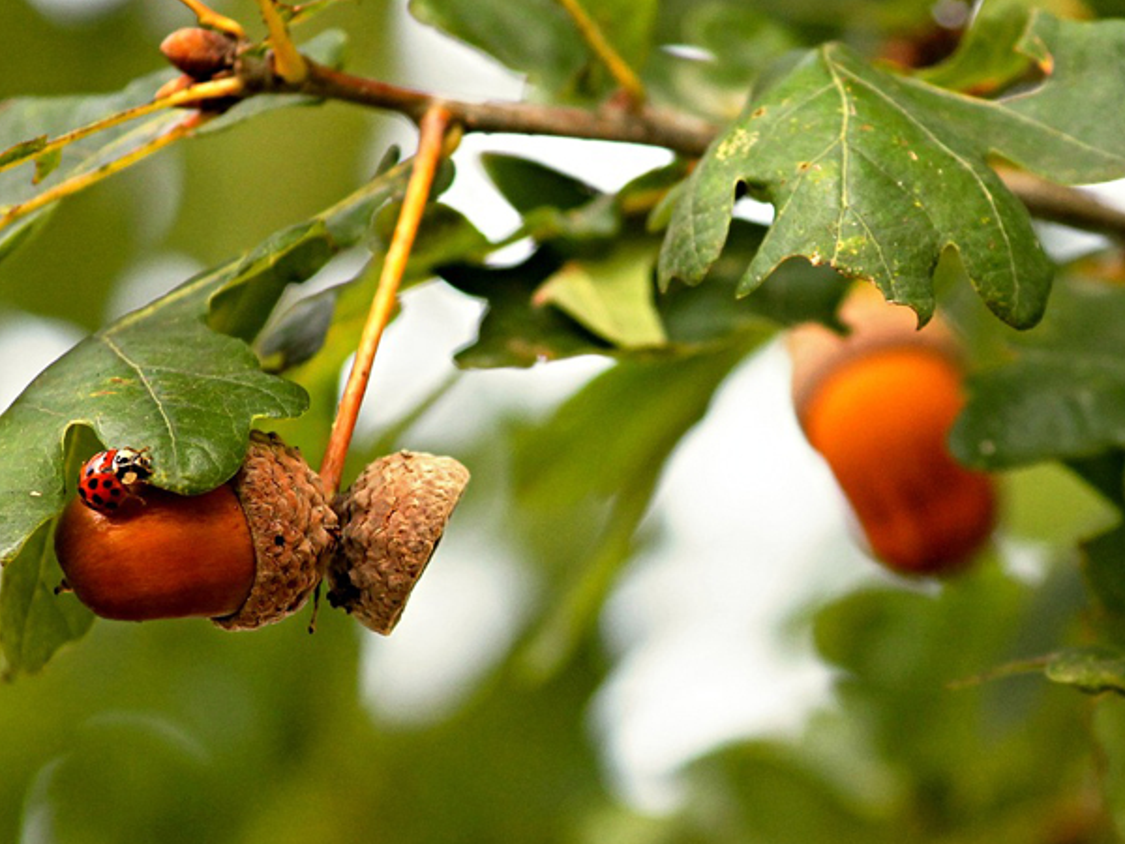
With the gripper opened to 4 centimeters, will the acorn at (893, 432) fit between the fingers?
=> Yes
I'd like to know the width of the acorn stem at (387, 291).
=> Around 0.2 centimeters
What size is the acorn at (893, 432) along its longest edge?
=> Around 3.5 centimeters
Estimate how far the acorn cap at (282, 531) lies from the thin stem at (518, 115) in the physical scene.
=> Around 5.4 centimeters
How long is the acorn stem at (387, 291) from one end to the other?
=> Around 3.5 centimeters
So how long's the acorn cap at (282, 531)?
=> Around 1.5 centimeters
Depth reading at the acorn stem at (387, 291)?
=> Around 20.9 centimeters
